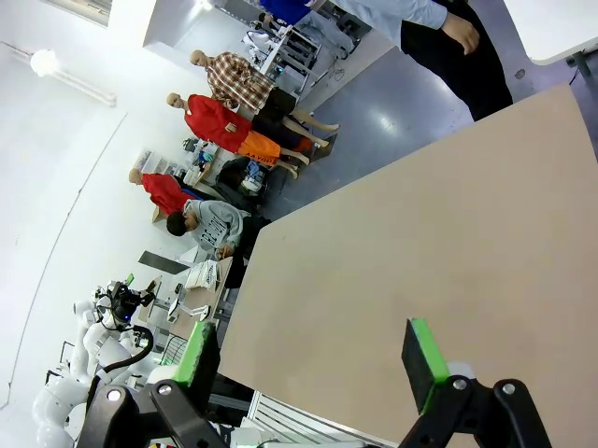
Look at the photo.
Along the viewing direction, how far away is point (101, 90)? Roughly is fine. Write numbers in words. -> four hundred nine centimetres
Along the viewing direction, how far away is point (109, 53)? Roughly is fine. Write numbers in words. -> three hundred seventy-four centimetres
Along the viewing direction, how far away is point (193, 75)? Roughly is fine. Write numbers in words. -> four hundred thirty-three centimetres
Along the viewing direction, how far away is point (284, 191)? Roughly is fine. Write numbers in words. -> three hundred ninety centimetres
Along the viewing direction, how far away is point (65, 256)? Roughly is fine. Write numbers in words. -> three hundred seventy-one centimetres
Along the viewing direction, how far away is point (29, 142)? Roughly is fine. Write numbers in words. -> three hundred forty-nine centimetres
